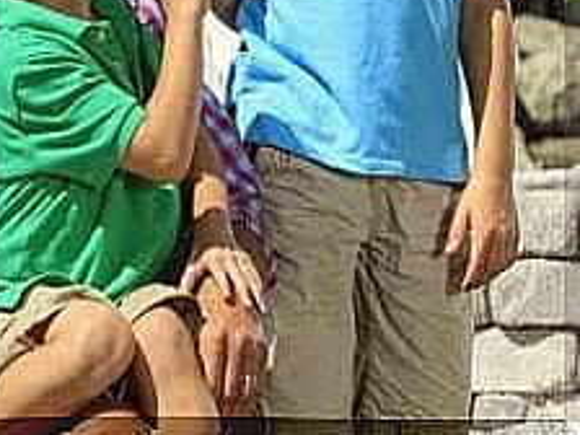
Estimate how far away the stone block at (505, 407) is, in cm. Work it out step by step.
Endpoints: (472, 407), (531, 407)
Physical size ≈ 8.3 cm
Size in the image = 531 - 472 = 59 px
Focal length ≈ 5450 px
Depth = focal length · physical size / size in the image = 5450 · 8.3 / 59 = 766.7 cm
